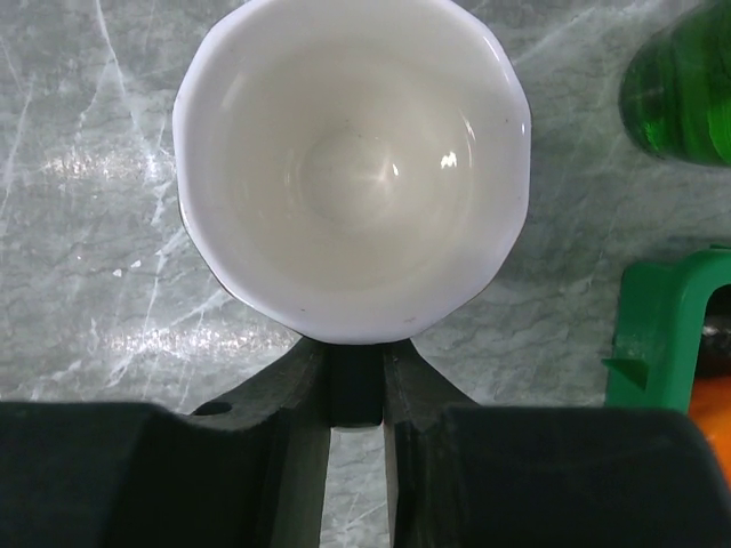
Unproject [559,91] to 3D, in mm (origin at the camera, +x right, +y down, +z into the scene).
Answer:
(86, -84, 207)

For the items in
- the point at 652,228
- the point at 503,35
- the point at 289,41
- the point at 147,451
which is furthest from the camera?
the point at 652,228

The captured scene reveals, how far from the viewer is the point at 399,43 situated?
0.343ft

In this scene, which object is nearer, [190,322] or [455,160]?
[455,160]

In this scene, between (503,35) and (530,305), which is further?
(530,305)

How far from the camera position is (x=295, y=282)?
0.115 metres

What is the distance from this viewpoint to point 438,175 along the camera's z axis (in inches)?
4.66

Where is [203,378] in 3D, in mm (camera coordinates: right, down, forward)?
(-88, 55, 232)

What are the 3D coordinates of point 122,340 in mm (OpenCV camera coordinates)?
(-127, 35, 226)

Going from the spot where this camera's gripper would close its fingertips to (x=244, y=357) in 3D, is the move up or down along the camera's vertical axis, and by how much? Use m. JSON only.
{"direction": "down", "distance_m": 0.026}

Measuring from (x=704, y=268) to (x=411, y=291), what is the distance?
12.4 cm

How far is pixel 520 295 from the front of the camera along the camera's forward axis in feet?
0.746

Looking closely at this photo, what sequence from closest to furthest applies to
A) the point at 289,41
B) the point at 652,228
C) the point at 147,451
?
the point at 147,451 < the point at 289,41 < the point at 652,228

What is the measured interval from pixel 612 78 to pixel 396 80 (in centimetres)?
14.8

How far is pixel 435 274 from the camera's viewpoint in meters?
0.112

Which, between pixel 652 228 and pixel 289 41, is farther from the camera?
pixel 652 228

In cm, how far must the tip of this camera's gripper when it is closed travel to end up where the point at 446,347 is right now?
9.5

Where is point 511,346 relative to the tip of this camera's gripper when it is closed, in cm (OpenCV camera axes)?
(7.7, 2.0, 8.4)

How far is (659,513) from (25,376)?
28.4 centimetres

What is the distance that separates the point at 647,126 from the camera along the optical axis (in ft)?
0.646

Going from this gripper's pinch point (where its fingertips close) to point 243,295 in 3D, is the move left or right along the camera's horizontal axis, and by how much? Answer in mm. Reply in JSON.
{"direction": "left", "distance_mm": 27}

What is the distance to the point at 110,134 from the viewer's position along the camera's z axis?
20.5 centimetres

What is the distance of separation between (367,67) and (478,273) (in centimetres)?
5.7

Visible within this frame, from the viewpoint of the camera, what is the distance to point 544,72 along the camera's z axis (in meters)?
0.205

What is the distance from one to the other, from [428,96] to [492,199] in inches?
1.19

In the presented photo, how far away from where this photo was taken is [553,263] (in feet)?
0.736

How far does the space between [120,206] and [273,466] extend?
188mm
